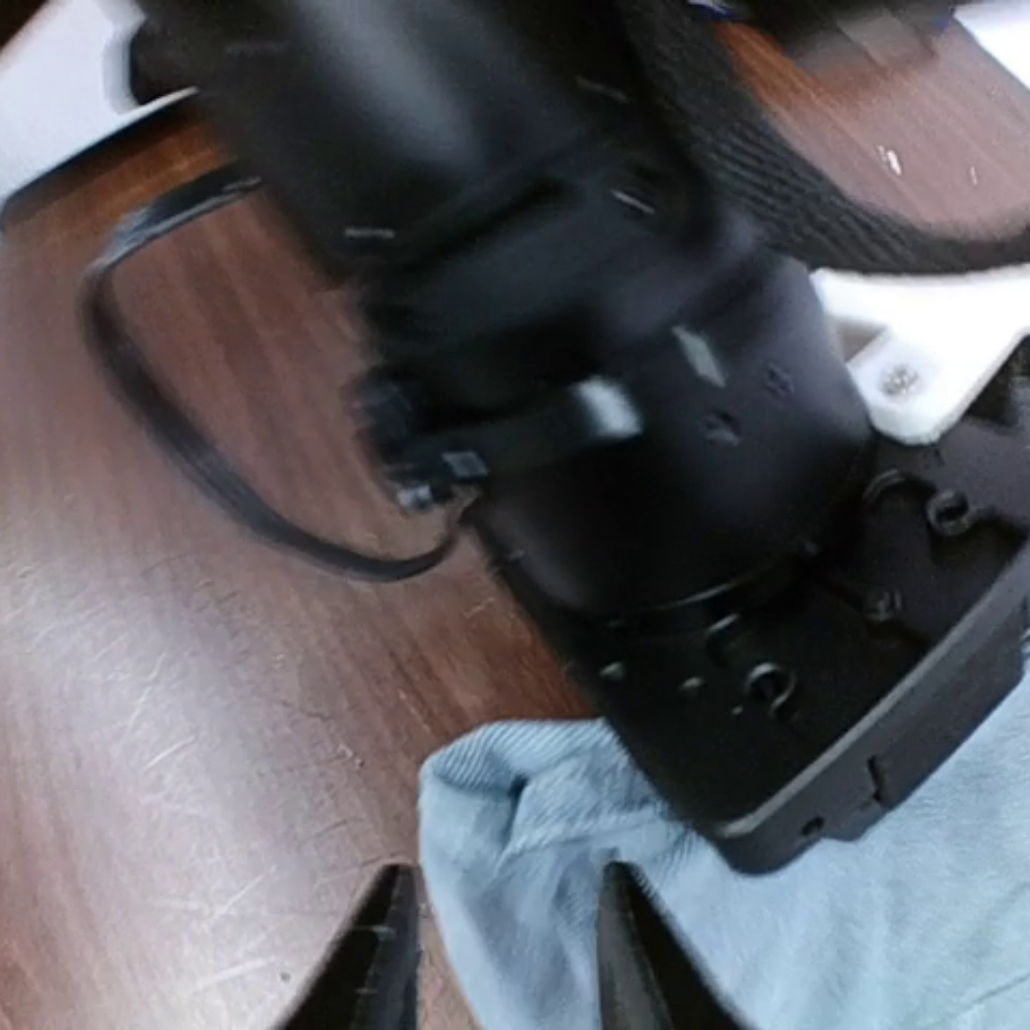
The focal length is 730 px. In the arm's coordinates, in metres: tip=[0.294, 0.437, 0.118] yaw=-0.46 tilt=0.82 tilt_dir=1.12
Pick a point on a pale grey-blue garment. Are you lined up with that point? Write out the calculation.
Pale grey-blue garment: pixel (1003, 902)
Where the gripper would land if lowered straight down: (511, 867)
Error right in the picture ≈ 0.132 m
Error up in the picture ≈ -0.030 m
Picture right, in the arm's axes = (cos(yaw), sin(yaw)) = (cos(-0.46), sin(-0.46)) = (0.896, -0.444)
Picture up, in the arm's axes = (-sin(yaw), cos(yaw)) = (0.444, 0.896)
Move = error right × picture right + error up × picture up = 0.132 × (0.896, -0.444) + (-0.030) × (0.444, 0.896) = (0.105, -0.085) m
Goal = tip + move = (0.294, 0.437) + (0.105, -0.085) = (0.399, 0.352) m
Distance to move = √(0.105² + (-0.085)²) = 0.135 m
Lined up (within 0.02 m)? 0.135 ≥ 0.02, so no
